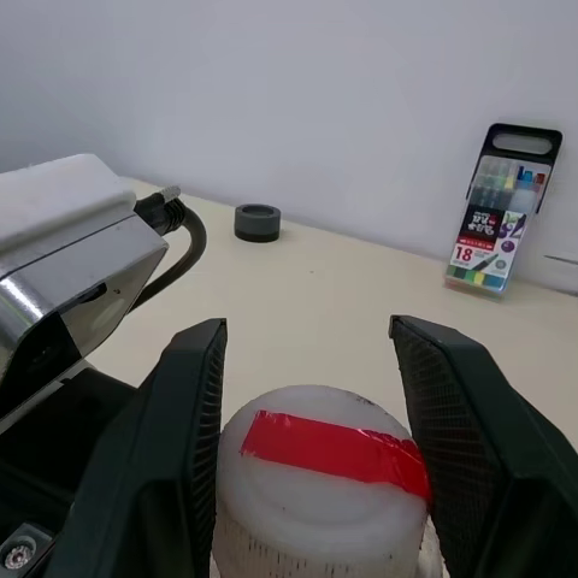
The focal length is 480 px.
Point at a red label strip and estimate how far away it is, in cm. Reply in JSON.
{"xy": [367, 456], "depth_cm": 8.1}
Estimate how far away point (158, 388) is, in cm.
7.2
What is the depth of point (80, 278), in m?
0.085
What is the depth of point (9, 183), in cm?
8.6
